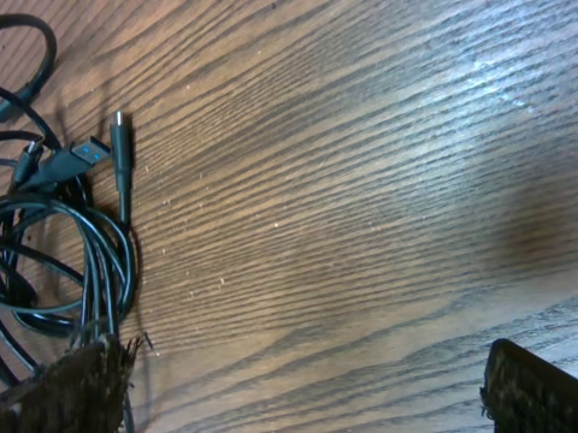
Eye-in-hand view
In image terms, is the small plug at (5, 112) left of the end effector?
Yes.
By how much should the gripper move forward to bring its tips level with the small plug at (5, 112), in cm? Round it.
Roughly 17 centimeters.
